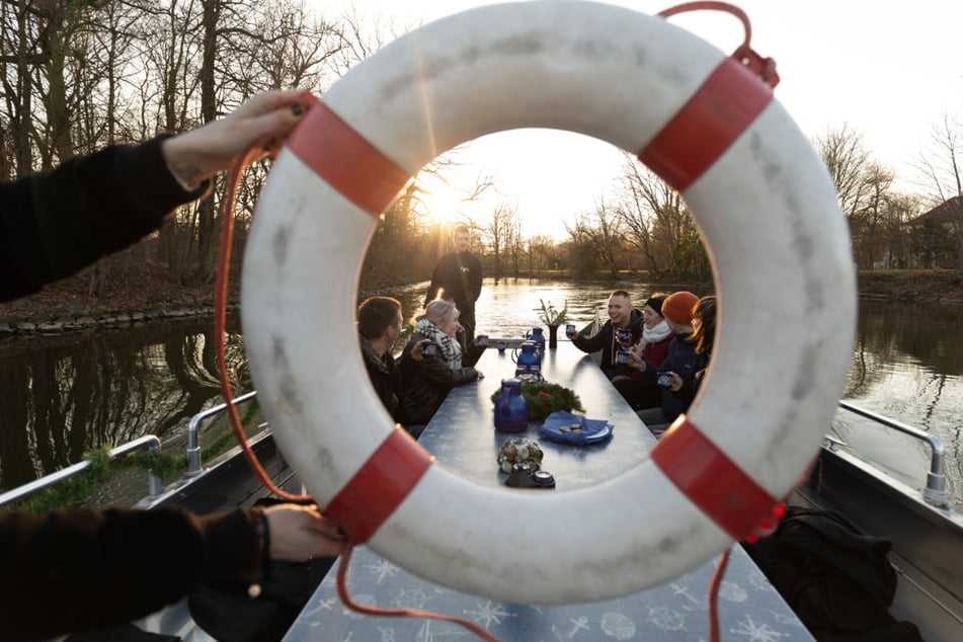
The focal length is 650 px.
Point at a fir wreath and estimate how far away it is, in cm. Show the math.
Pixel: (546, 399)
Opposite edges: (492, 394), (581, 403)
Size in pixels = √((581 - 492)² + (403 - 394)²) = 89 px
Actual size ≈ 32.7 cm
Depth = focal length · actual size / size in pixels = 650 · 32.7 / 89 = 238.8 cm
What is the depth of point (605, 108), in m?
1.10
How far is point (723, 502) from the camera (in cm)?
108.8
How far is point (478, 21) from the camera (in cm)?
107.2
